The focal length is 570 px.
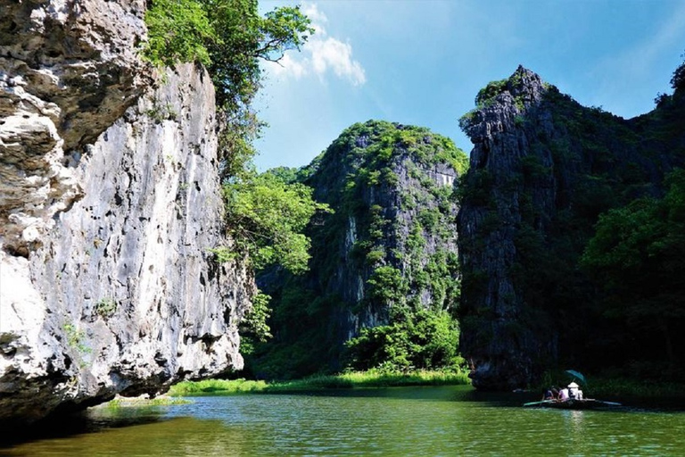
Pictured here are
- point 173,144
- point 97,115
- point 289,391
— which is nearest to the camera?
point 97,115

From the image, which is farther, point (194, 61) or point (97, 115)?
point (194, 61)

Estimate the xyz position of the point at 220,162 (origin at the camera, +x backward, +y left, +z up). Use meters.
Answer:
(-26.02, 5.52, 3.01)

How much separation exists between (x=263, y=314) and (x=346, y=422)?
11844 millimetres

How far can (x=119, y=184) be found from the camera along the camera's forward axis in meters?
14.6

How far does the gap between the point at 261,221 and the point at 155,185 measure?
9.57 meters

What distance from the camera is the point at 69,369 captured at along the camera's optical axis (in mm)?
11359

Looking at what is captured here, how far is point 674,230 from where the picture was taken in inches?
1176

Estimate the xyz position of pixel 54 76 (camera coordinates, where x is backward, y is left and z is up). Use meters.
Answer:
(-9.43, 4.73, 2.50)

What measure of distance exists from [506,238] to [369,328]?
95.2 feet

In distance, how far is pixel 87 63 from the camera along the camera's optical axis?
32.1 ft

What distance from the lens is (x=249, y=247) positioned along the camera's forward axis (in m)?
26.2

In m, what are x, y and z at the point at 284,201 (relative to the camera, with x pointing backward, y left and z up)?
(-26.14, 2.62, 1.24)

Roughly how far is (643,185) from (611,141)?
11825mm

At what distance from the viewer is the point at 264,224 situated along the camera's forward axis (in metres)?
25.8

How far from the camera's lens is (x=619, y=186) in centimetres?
5475

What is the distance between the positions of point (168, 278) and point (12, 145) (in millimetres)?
9608

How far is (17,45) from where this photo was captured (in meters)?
8.87

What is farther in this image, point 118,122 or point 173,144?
point 173,144

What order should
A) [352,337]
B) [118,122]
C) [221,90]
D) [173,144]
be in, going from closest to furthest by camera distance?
[118,122] → [173,144] → [221,90] → [352,337]

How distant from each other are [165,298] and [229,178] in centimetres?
1007

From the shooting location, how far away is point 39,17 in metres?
8.77

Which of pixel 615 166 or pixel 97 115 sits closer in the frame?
pixel 97 115
